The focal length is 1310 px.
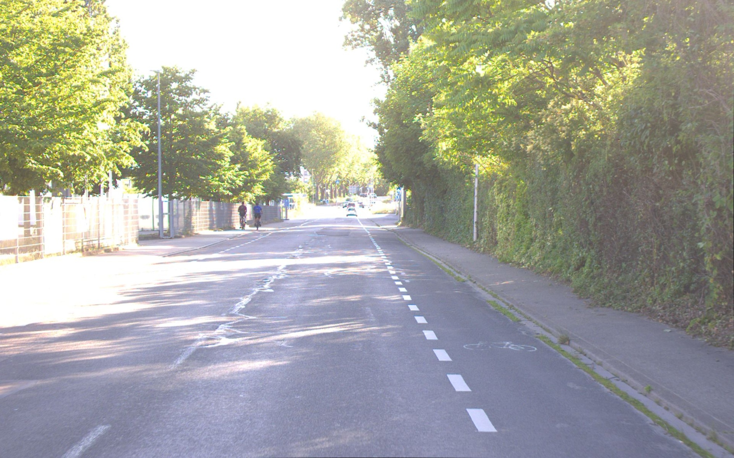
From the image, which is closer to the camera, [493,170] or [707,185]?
[707,185]

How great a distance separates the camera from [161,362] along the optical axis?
11866mm

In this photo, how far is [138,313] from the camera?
1719 centimetres

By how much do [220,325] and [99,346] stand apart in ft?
7.23

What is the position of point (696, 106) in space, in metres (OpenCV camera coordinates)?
(3.88, -1.37, 15.32)

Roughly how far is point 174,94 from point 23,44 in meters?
32.8

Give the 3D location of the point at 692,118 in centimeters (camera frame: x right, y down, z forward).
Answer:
(427, -137, 1705)

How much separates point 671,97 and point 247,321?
5681mm

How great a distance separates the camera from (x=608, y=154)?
2161 cm

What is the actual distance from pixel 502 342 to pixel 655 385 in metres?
3.27

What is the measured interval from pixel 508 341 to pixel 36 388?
5.44 meters

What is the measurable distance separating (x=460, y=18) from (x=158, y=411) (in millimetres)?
16076

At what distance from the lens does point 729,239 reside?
14.8 m

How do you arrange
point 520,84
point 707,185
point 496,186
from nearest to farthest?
point 707,185
point 520,84
point 496,186

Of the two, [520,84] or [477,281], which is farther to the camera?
[477,281]

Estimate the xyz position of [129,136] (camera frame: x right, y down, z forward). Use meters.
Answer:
(-6.83, -2.54, 38.05)

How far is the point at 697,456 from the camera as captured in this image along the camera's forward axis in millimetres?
7963

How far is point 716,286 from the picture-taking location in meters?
15.6

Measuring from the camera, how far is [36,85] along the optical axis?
31744 mm

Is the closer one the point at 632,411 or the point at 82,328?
the point at 632,411

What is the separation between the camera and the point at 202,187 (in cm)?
6936

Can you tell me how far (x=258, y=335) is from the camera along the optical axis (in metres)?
14.6

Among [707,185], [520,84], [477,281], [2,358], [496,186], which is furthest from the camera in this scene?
[496,186]
